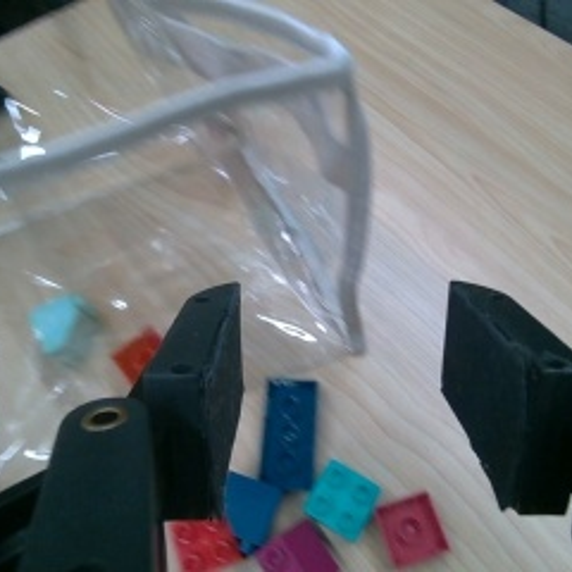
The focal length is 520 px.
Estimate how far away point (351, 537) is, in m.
0.265
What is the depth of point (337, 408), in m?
0.316
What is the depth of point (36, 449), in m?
0.312
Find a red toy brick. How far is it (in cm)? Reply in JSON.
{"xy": [406, 518], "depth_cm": 27.4}
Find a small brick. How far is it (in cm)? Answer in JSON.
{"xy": [289, 423], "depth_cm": 30.1}
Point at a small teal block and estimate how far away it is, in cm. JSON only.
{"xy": [339, 506], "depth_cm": 27.2}
